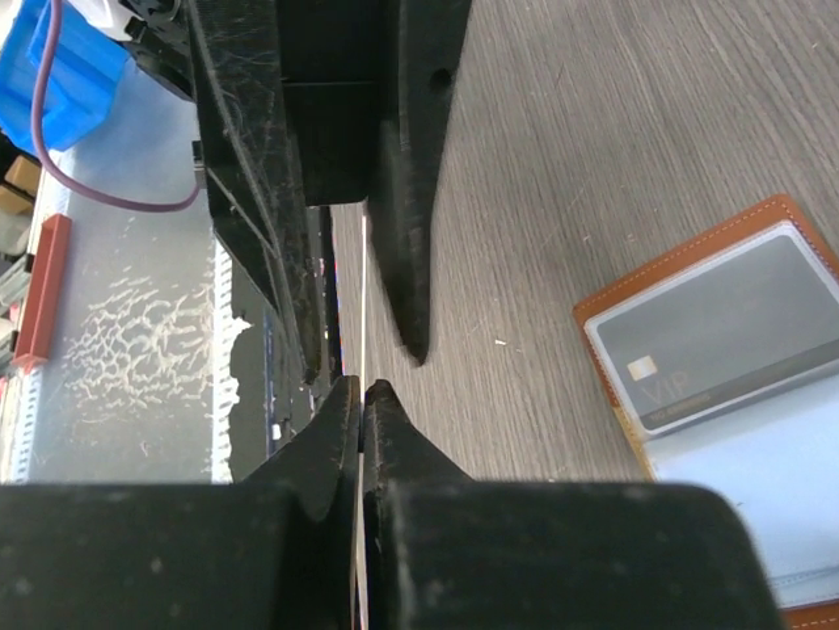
Query: How wide must the gripper open to fit around the grey VIP credit card?
Result: 0.054 meters
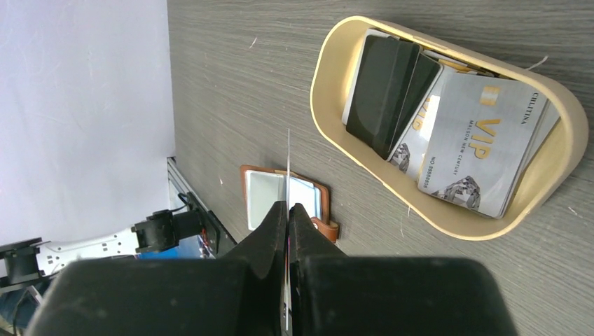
Query: How wide must the gripper open to fit around the oval tan tray?
Result: 0.105 meters
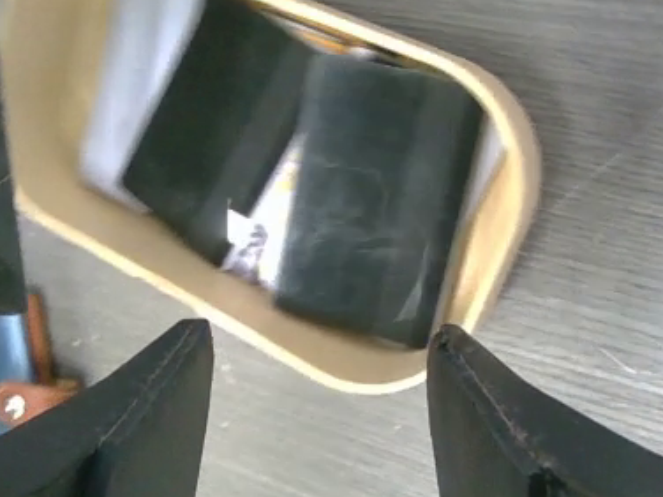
Query: How wide must the gripper open to fit around the card holder near (392,122)?
Result: 0.052 meters
